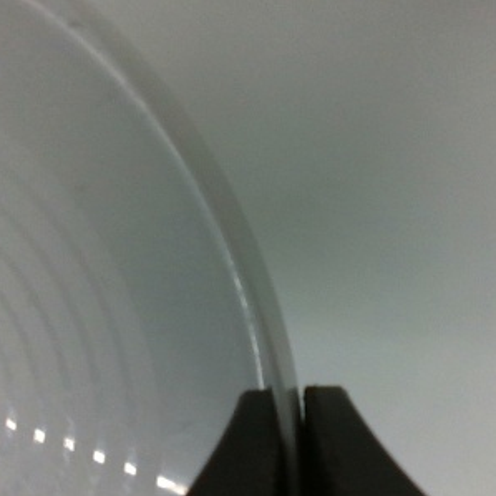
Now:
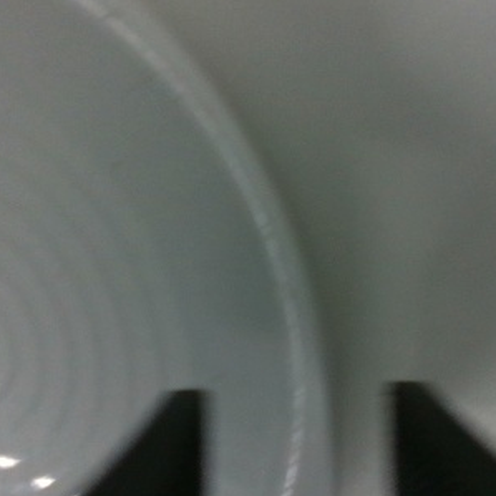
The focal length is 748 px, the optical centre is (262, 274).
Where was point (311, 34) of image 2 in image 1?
out of view
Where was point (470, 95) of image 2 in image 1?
out of view
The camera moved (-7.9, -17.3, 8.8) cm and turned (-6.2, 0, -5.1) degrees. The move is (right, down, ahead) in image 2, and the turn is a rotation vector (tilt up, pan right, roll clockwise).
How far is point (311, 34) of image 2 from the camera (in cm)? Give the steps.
In image 1: out of view, so can't triangulate
Estimated depth ≈ 11.9 cm
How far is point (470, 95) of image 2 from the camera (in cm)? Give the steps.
In image 1: out of view, so can't triangulate
Estimated depth ≈ 11.2 cm
